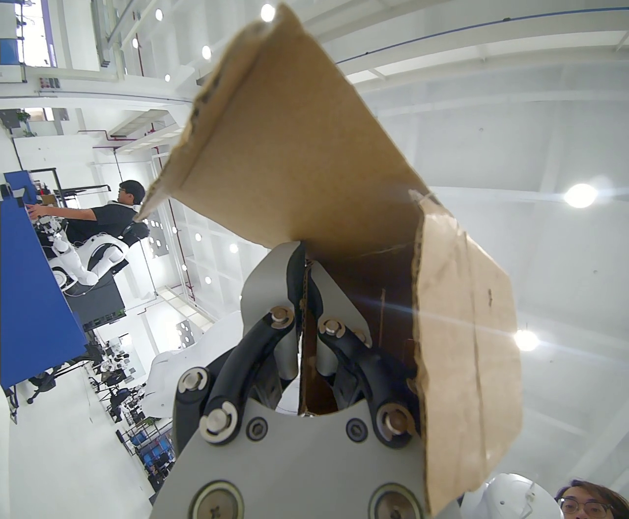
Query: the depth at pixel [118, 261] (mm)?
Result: 1906 mm
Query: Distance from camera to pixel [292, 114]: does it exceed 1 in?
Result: Yes
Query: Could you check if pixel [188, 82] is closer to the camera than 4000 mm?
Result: No
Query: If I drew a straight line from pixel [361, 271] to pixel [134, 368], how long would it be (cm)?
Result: 964.8 cm
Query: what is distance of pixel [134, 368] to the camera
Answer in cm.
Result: 728.8 cm
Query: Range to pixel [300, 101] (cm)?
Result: 6.7 cm
